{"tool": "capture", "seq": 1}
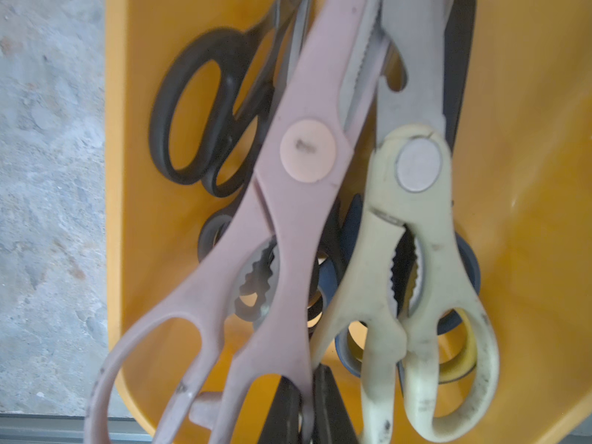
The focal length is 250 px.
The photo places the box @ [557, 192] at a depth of 101 mm.
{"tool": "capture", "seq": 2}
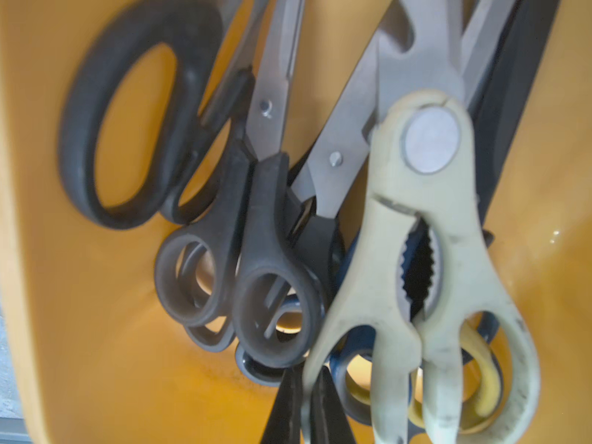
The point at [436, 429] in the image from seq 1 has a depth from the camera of 100 mm.
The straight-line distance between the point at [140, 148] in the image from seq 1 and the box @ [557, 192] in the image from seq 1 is 162 mm.
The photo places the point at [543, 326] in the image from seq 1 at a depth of 93 mm.
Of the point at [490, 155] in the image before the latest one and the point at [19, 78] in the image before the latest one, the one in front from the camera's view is the point at [490, 155] in the image before the latest one.
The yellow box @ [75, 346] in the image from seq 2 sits 79 mm from the camera.
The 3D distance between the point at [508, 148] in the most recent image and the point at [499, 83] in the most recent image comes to 18 mm.
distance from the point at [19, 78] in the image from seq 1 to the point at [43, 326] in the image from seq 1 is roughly 173 mm
